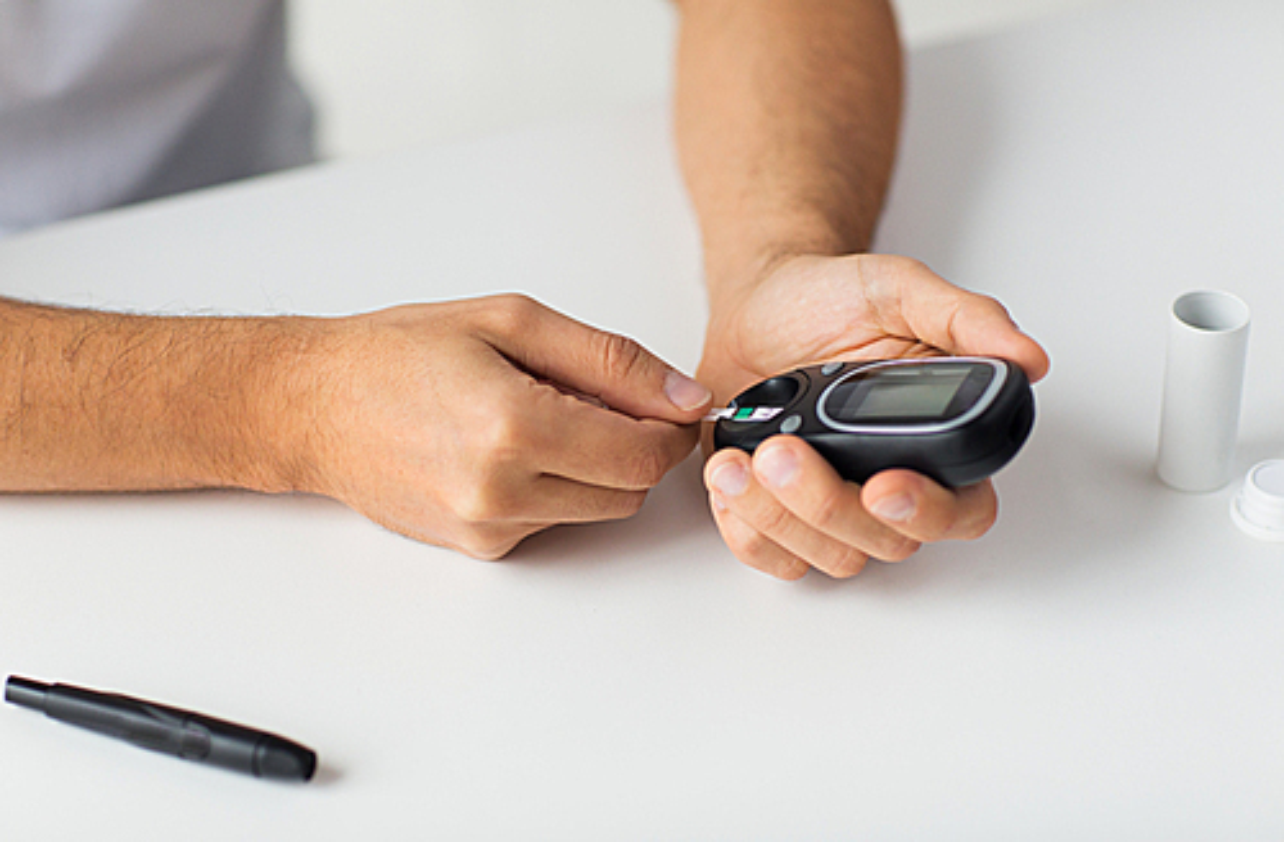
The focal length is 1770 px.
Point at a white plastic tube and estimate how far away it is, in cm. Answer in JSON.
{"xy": [1203, 391], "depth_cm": 51.4}
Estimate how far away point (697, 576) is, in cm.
53.4
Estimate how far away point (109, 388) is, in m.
0.57
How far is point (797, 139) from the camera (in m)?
0.68
